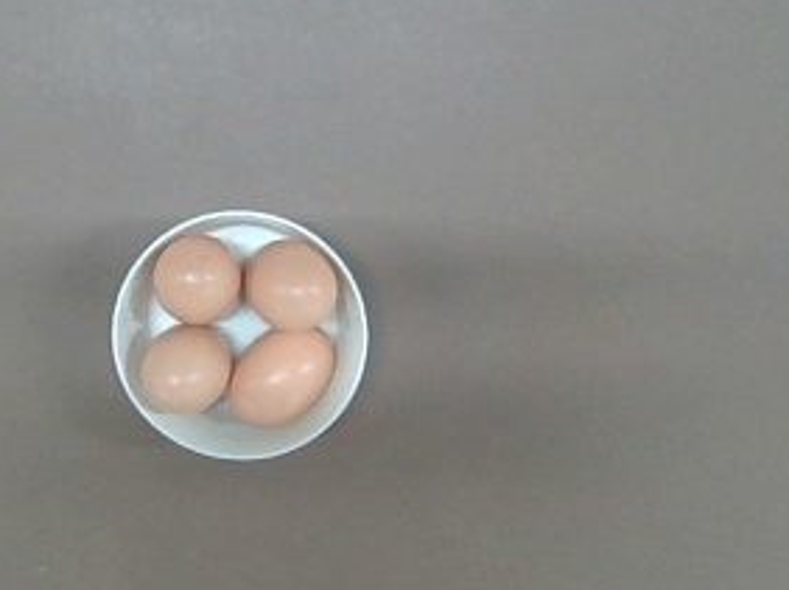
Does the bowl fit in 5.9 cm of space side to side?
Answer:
no
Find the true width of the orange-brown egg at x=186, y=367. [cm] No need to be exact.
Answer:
4
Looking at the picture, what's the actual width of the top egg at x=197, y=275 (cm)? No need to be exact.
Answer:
4
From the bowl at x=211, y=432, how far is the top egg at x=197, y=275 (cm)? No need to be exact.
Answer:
8
